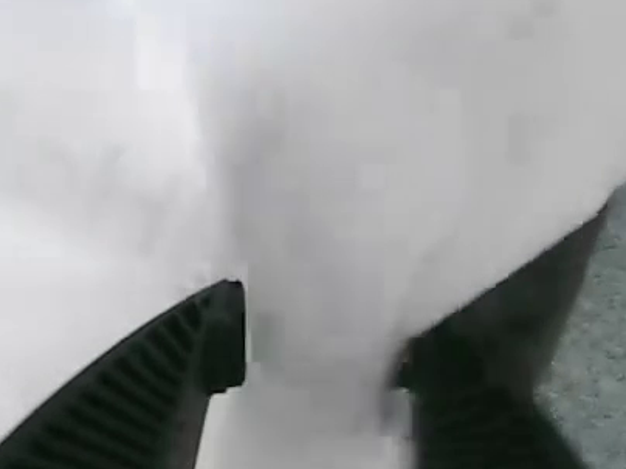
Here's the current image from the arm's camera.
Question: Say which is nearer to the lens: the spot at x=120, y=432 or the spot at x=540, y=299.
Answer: the spot at x=120, y=432

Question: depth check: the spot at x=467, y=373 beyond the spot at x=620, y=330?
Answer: no

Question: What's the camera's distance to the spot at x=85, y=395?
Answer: 0.098 m

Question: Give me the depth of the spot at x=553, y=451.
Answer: 0.090 m

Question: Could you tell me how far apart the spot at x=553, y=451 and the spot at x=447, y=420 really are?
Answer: 0.014 m

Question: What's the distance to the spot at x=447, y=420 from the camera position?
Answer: 0.098 m

